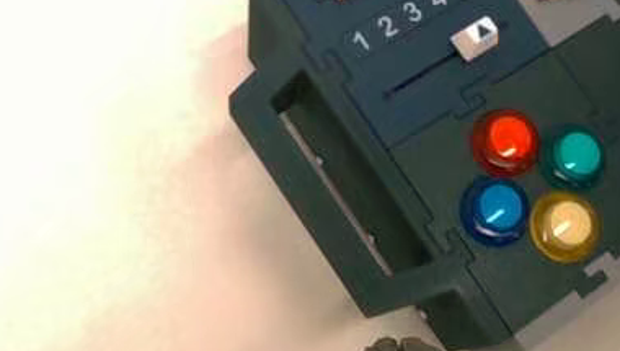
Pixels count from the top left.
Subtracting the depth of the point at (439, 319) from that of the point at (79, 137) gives 6 centimeters.
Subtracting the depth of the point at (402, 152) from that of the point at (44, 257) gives 6 centimeters.
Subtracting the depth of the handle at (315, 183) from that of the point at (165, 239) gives 8 centimeters.
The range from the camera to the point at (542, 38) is 34 centimeters.
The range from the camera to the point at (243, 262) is 39 centimeters.
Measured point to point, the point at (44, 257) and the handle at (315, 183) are 16 centimeters apart.
